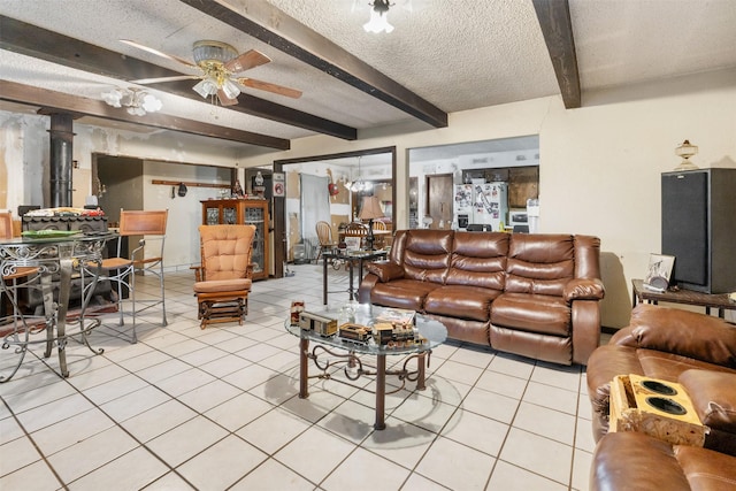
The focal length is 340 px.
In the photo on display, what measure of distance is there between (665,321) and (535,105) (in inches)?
105

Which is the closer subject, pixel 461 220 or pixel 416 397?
pixel 416 397

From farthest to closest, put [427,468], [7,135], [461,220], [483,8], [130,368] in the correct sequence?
[461,220] > [7,135] > [130,368] > [483,8] > [427,468]

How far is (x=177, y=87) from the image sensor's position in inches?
123

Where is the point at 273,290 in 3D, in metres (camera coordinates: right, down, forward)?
(-1.49, 0.70, 5.36)

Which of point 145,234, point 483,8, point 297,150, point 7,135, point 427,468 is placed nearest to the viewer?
point 427,468

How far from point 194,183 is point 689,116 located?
752 centimetres

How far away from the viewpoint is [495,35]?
2369 millimetres

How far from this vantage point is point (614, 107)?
331 cm

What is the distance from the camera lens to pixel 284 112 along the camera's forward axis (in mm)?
4059

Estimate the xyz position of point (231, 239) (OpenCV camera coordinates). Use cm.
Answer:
(-160, -7, 402)

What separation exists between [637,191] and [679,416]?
283 cm

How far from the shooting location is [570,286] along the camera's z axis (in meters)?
2.72

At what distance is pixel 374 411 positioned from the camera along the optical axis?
2.04 m

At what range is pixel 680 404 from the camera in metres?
1.16

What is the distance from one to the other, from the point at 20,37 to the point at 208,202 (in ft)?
11.9

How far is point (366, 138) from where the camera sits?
5.02 m

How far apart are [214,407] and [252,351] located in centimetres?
86

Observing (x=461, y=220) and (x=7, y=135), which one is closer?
(x=7, y=135)

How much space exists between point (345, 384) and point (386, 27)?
219 cm

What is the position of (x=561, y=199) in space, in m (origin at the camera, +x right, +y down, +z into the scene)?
(2.06, -0.49, 3.63)

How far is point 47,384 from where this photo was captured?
229 centimetres

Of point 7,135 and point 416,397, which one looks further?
point 7,135
